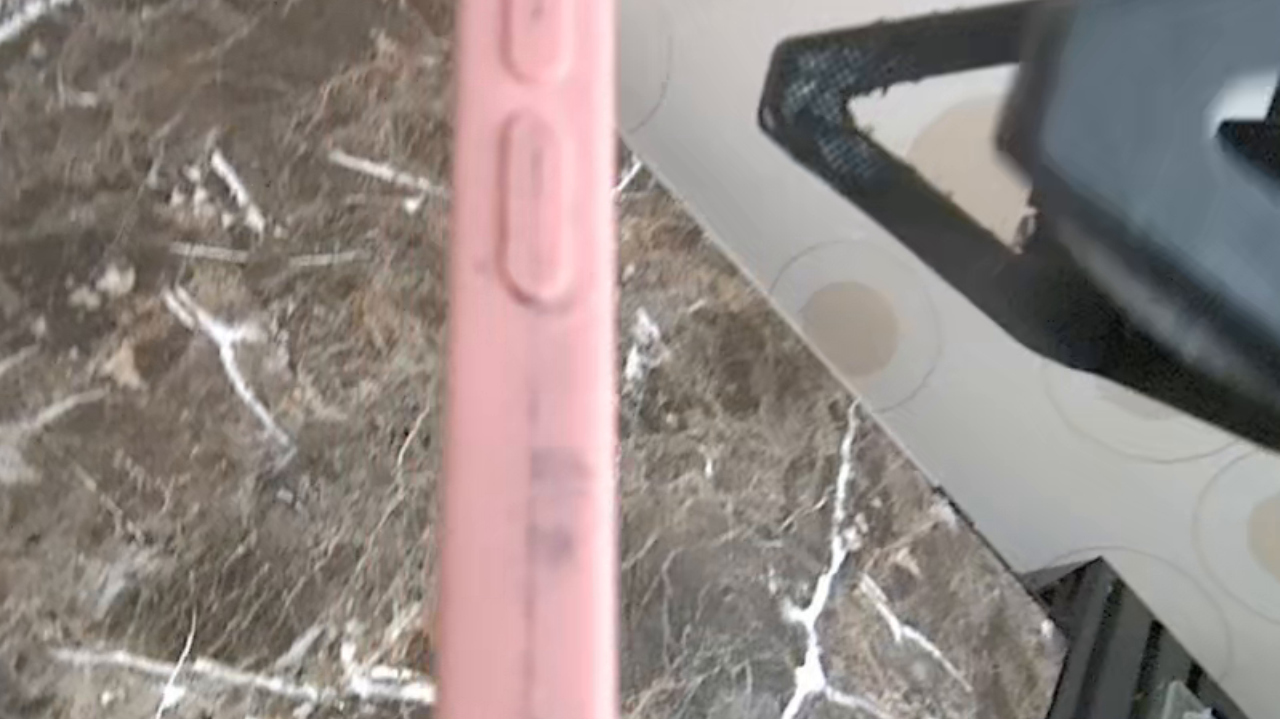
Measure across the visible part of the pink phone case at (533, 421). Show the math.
Actual size ≈ 1.1 cm
Opposite edges: (446, 421), (617, 421)
Apparent size = 617 - 446 = 171 px
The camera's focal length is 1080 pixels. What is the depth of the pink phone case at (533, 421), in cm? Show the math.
Depth = focal length * actual size / apparent size = 1080 * 1.1 / 171 = 6.9 cm
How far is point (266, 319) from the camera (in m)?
0.41
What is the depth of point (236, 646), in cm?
34.0
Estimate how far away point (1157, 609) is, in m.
0.60
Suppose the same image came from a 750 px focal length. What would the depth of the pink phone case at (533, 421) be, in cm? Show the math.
Depth = focal length * actual size / apparent size = 750 * 1.1 / 171 = 4.8 cm
